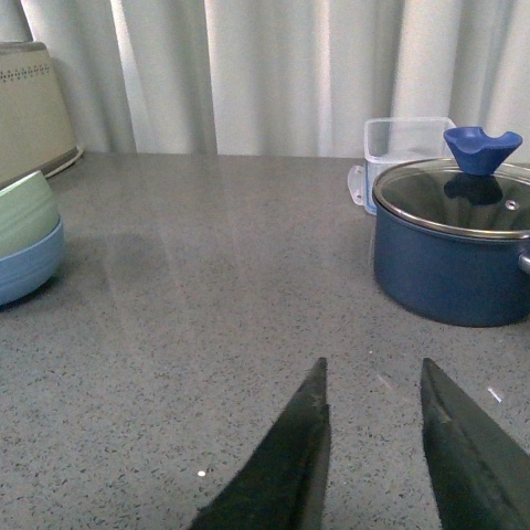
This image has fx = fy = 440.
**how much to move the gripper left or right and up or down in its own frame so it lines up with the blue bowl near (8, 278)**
Left: 10.7 inches, then down: 4.6 inches

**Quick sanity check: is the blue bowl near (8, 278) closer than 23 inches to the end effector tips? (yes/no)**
Yes

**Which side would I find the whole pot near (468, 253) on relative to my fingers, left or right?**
Right

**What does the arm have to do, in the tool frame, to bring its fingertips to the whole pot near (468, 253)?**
Right: 3.7 inches, then down: 3.2 inches, then forward: 8.2 inches

